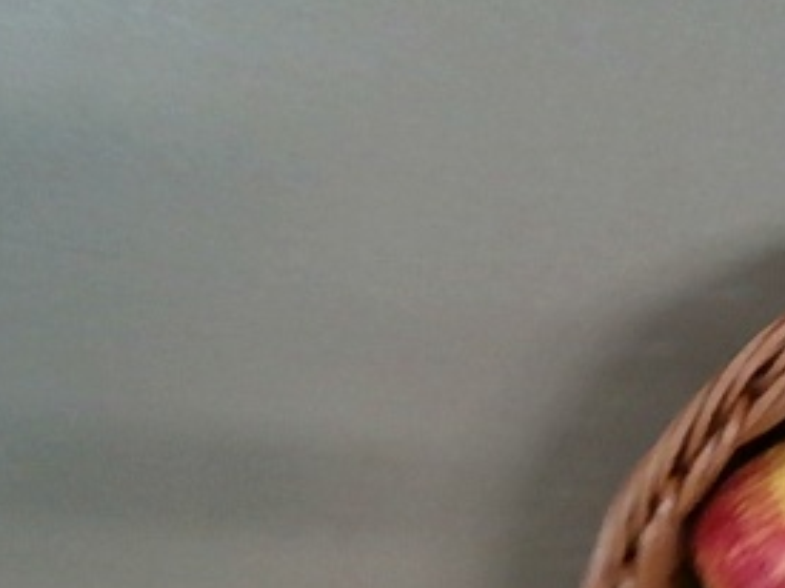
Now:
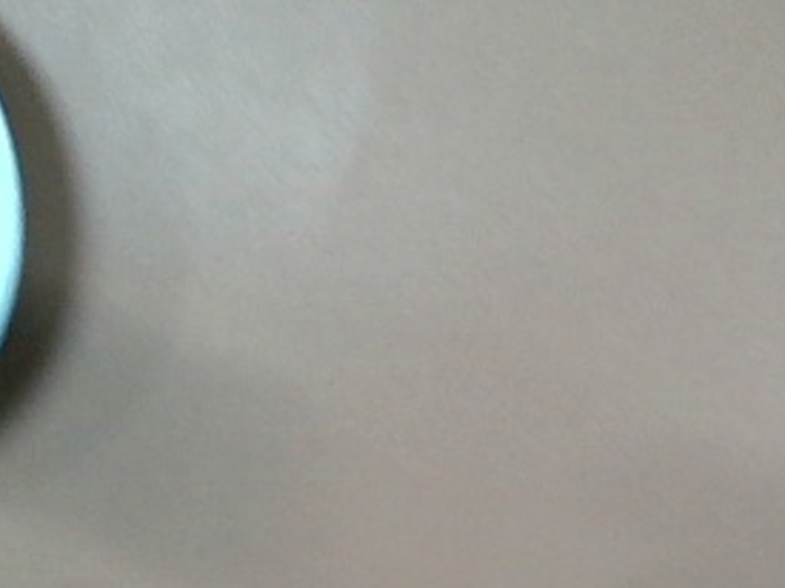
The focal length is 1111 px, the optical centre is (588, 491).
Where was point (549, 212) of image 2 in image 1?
out of view
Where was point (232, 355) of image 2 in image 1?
out of view
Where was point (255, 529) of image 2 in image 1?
out of view
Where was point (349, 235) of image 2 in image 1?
out of view
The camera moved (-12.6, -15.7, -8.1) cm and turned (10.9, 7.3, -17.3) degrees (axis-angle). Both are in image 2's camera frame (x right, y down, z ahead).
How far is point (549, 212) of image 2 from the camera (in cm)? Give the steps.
Match in image 1: out of view, so can't triangulate
Estimated depth ≈ 38.5 cm
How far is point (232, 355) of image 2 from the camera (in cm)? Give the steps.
Match in image 1: out of view, so can't triangulate
Estimated depth ≈ 39.0 cm
